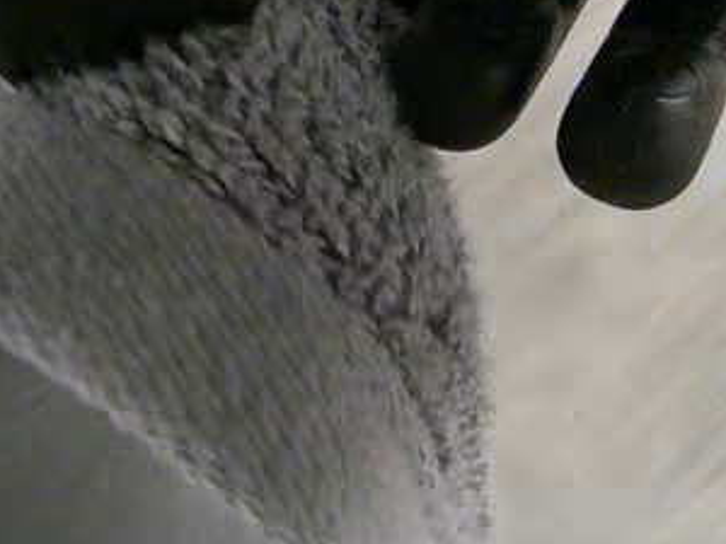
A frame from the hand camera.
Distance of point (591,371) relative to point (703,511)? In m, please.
0.095
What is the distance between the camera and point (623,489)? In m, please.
0.548
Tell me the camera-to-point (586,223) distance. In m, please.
0.574
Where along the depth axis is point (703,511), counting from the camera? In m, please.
0.538
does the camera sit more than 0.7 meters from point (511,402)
No
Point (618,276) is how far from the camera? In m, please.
0.566
